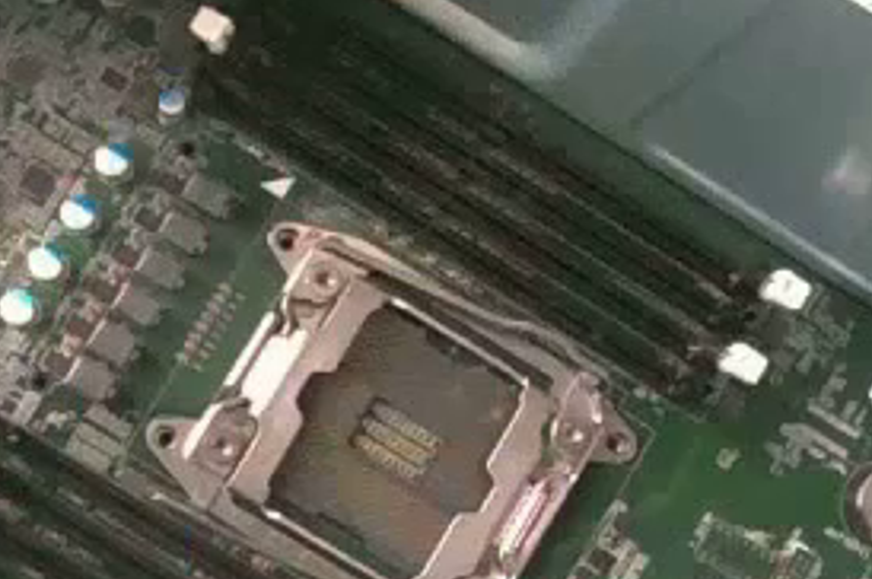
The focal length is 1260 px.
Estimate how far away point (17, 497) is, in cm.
29.8
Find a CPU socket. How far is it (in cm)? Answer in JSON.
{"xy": [396, 437], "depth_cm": 30.3}
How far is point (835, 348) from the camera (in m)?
0.310
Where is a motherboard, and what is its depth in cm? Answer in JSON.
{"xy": [275, 462], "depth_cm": 30.0}
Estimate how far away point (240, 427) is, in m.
0.300
